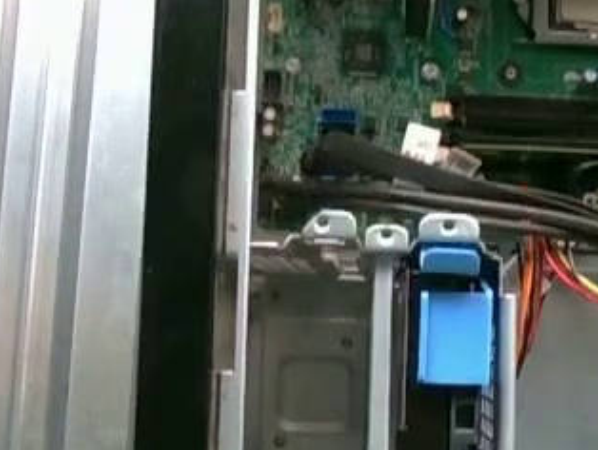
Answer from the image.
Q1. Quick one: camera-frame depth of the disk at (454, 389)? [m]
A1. ~0.210 m

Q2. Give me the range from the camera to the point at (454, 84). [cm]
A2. ~35.9 cm

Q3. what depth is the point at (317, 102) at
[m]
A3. ~0.364 m

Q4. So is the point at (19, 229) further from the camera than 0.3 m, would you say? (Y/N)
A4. Y

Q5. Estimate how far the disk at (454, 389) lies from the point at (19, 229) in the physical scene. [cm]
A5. ~25.7 cm

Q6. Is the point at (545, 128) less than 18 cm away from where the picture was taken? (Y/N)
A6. N

